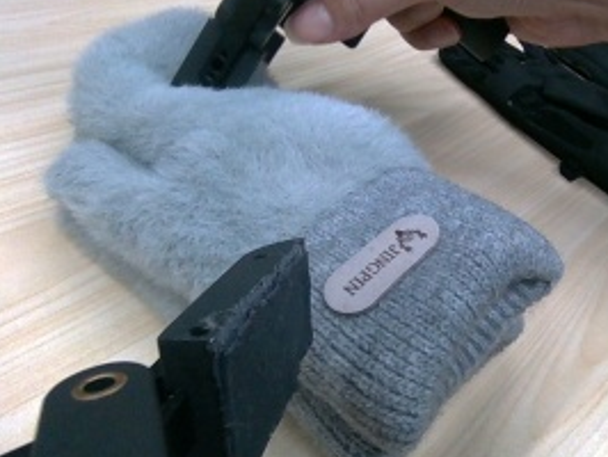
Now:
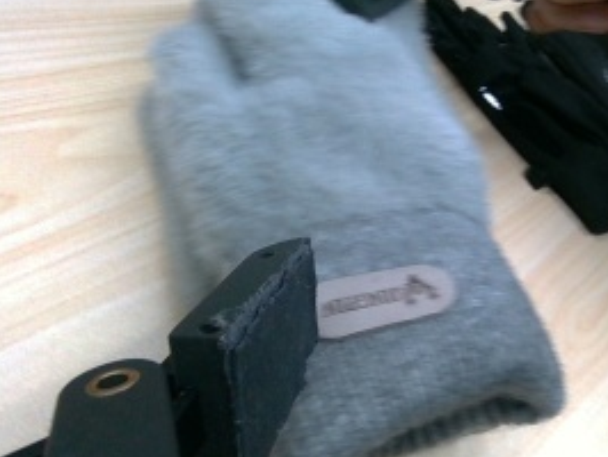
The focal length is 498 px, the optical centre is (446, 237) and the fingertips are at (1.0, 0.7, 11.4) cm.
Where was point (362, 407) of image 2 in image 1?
[424, 339]
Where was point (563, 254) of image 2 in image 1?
[604, 234]
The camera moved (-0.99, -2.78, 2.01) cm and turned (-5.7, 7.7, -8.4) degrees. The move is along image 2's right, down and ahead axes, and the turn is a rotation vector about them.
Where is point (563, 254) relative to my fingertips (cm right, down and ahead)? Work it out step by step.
Same point in image 1: (604, 234)
Lens distortion: small
Corrected for the turn = (604, 234) rotated by (5.7, -7.7, 8.4) degrees = (536, 203)
Disparity in y = 203 - 254 = -51 px
Pixels from centre = 203 - 237 = -34 px
Depth = (focal length * move down - pixels from centre * move ahead) / disparity = (498 * (-2.78) - (-34) * 2.01) / (-51) = (-1384.44 - (-68.34)) / (-51) = -1316.1 / (-51) = 25.8 cm
Right of the camera = (x - centre x) * depth / focal length = (563 - 446) * 25.8 / 498 = 6.1 cm
Down from the camera = (y - centre y) * depth / focal length = (254 - 237) * 25.8 / 498 = 0.9 cm
From the fingertips = (right, down, depth) - fingertips = (6.1, 0.9, 25.8) - (1.0, 0.7, 11.4) = (5.1, 0.2, 14.4) cm
Would closing now pinch that exact spot? no
